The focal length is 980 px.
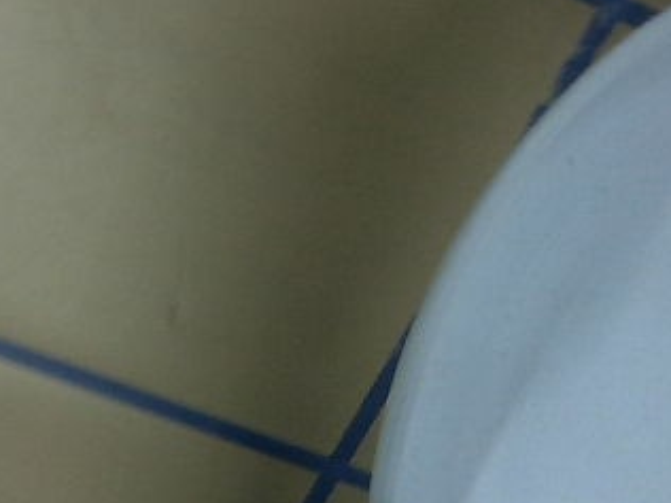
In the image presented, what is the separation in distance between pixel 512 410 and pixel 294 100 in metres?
0.233

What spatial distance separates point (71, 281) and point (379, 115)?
0.484 feet

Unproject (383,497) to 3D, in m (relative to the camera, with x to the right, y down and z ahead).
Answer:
(0.008, 0.040, 0.163)

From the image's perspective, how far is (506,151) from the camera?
0.412 metres

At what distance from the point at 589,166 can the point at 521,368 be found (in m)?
0.039

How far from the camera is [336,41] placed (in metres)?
0.385

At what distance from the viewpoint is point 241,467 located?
464 mm

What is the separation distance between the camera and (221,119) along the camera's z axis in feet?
1.289

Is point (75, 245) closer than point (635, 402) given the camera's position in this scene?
No

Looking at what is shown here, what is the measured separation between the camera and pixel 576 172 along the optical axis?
0.170 metres

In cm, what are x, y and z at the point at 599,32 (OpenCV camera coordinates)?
(10.5, -8.7, 39.5)

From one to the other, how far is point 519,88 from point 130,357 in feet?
0.665

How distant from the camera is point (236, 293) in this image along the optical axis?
426mm

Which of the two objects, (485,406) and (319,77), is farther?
(319,77)

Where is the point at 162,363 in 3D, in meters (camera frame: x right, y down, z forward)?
(-0.077, 0.050, 0.436)

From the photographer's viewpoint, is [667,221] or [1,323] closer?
[667,221]

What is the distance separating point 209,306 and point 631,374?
26.1cm

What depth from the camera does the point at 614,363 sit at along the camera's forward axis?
18.9 centimetres

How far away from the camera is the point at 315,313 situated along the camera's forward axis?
1.423 ft

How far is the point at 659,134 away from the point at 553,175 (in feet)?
0.078

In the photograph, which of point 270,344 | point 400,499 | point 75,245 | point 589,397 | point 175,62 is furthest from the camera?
point 270,344

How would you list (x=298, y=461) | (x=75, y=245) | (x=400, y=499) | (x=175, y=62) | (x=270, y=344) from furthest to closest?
(x=298, y=461) → (x=270, y=344) → (x=75, y=245) → (x=175, y=62) → (x=400, y=499)

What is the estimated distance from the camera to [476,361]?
0.174m
